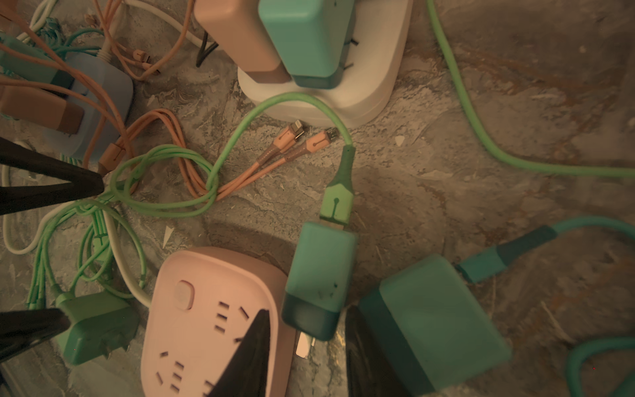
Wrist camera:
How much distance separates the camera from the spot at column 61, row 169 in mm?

137 mm

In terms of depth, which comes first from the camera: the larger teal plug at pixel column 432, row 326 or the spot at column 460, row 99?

the larger teal plug at pixel column 432, row 326

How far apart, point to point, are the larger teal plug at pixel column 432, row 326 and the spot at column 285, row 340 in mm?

75 mm

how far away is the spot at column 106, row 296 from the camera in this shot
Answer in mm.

197 mm

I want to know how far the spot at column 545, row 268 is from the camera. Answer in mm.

101 mm

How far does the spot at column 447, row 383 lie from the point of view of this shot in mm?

89 mm

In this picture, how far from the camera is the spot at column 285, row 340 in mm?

124 mm

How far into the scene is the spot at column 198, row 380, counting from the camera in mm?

128 mm

